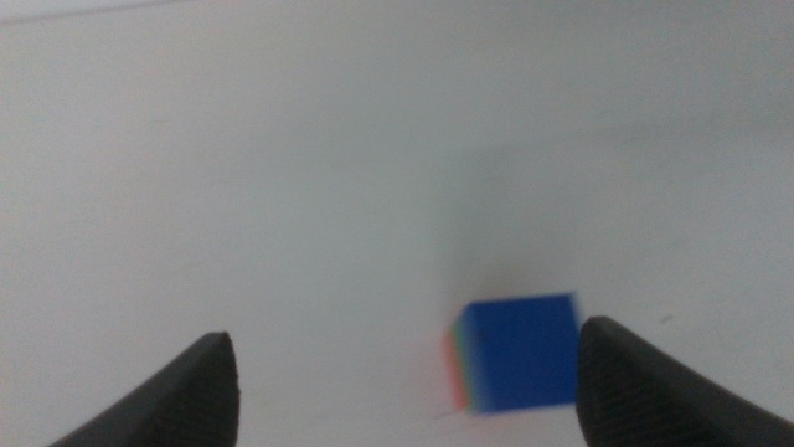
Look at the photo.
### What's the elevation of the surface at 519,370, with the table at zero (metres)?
0.107

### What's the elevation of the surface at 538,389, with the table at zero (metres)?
0.107

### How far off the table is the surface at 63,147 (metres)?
0.000

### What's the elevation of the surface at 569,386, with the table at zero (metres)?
0.107

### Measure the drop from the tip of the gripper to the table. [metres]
0.285

